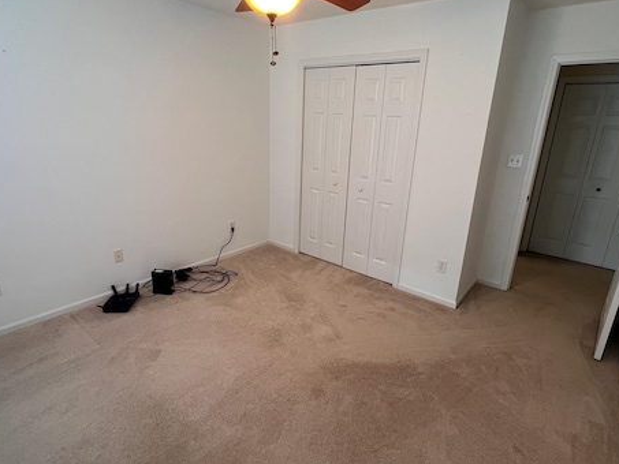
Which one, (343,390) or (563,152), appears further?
(563,152)

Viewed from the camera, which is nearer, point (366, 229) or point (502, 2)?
point (502, 2)

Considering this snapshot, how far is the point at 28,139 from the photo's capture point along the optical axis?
2191 mm

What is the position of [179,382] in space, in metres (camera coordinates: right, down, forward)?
(-0.75, 0.88, 1.99)

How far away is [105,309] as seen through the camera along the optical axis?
2.62 metres

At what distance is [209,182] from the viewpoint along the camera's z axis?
10.9ft

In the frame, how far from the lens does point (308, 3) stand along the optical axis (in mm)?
2635

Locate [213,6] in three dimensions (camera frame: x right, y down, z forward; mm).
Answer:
(-799, -1900, 2812)

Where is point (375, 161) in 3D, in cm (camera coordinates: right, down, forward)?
(60, -65, 308)

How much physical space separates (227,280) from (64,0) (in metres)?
2.37

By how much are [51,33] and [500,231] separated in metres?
3.75

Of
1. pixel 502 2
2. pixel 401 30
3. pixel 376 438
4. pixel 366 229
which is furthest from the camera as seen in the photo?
pixel 366 229

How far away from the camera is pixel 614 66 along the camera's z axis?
339 centimetres

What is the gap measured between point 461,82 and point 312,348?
220cm

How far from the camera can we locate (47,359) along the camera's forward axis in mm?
2123

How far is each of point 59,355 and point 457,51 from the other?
3400 millimetres

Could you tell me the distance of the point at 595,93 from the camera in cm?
357

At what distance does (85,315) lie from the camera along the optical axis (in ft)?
8.44

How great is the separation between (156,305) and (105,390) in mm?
910

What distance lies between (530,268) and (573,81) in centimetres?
207

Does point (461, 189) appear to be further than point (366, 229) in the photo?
No

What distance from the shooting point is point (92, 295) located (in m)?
2.72

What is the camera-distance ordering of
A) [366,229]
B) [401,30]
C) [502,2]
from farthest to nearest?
[366,229] > [401,30] > [502,2]
